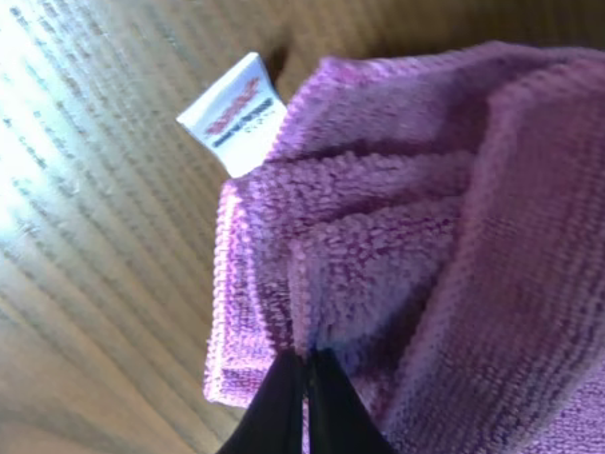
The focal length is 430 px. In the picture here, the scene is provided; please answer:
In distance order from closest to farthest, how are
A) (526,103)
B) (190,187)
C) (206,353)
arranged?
(526,103) → (190,187) → (206,353)

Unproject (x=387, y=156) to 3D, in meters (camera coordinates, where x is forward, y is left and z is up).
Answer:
(0.096, -0.019, 0.016)

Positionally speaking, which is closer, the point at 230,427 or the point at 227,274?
the point at 227,274

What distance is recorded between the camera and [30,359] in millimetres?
129

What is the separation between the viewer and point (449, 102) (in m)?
0.09

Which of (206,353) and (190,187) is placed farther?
(206,353)

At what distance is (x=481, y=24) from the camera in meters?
0.10

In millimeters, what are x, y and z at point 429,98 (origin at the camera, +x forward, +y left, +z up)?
(91, -27, 27)

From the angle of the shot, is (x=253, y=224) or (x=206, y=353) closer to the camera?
(x=253, y=224)

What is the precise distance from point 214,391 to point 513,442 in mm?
79

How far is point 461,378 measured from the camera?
96 mm

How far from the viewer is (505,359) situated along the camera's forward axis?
0.306 feet

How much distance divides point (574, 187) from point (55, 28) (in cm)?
11.0

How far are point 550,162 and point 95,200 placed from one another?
4.09 inches

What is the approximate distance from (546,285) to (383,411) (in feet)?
0.15

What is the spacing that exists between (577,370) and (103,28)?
124mm

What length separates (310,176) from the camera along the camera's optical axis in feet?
0.30

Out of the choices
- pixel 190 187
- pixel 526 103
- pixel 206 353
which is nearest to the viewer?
pixel 526 103

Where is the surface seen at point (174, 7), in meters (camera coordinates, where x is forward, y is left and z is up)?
(0.091, 0.027, 0.047)

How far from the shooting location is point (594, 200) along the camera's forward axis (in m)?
0.08

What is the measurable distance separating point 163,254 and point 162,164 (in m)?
0.03

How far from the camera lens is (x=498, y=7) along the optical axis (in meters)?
0.10

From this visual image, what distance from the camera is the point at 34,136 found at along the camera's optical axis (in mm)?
100
